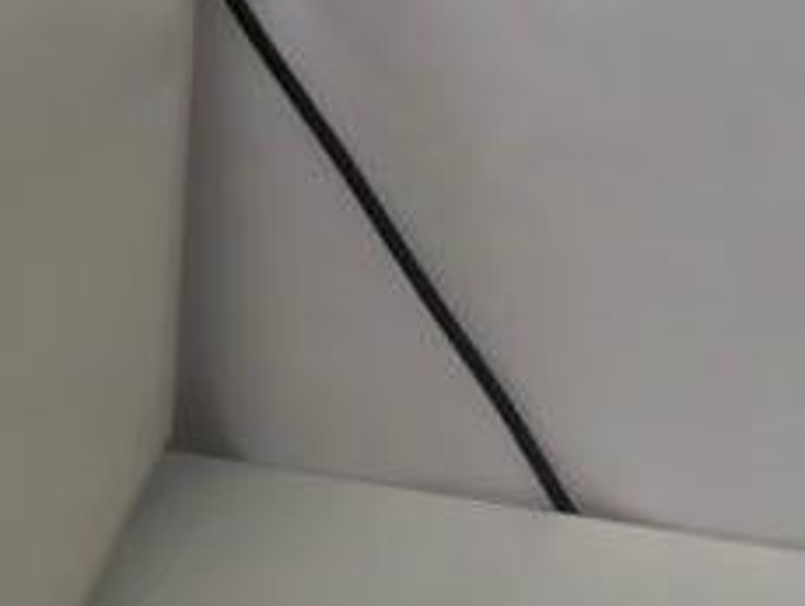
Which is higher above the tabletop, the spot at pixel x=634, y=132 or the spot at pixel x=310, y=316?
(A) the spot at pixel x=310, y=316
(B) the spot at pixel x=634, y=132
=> (B) the spot at pixel x=634, y=132
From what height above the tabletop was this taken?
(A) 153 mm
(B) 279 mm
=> (B) 279 mm
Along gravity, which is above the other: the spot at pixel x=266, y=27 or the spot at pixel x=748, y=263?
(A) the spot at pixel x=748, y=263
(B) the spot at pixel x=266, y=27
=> (B) the spot at pixel x=266, y=27
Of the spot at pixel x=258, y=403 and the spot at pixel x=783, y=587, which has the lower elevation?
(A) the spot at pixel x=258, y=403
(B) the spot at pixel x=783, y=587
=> (B) the spot at pixel x=783, y=587
